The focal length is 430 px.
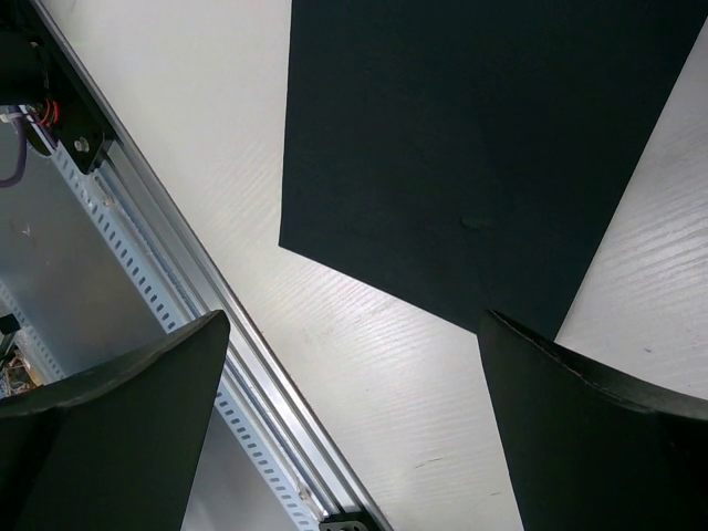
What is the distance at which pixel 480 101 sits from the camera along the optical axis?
0.715 ft

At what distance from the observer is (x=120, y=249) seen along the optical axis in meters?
0.45

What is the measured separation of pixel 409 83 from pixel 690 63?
0.12 m

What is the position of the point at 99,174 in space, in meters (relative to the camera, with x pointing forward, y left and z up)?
(0.416, 0.249, 0.094)

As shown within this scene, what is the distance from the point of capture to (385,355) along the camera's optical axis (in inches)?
12.35

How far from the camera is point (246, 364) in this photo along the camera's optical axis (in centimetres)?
40.4

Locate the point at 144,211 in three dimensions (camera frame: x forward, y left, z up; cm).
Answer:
(40.2, 19.7, 5.6)

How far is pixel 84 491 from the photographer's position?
0.07 metres

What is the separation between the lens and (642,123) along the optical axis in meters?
0.19

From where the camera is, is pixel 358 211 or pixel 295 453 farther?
pixel 295 453

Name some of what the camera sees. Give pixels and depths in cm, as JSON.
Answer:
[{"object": "aluminium rail", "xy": [165, 221], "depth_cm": 39.2}]

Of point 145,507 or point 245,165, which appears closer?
point 145,507

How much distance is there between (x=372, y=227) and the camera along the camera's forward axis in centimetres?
27.9

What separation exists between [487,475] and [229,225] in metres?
0.27

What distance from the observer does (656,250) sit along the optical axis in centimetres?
20.2

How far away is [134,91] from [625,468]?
15.94 inches

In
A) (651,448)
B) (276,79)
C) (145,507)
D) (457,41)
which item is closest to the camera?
(651,448)

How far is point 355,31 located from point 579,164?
0.14 m
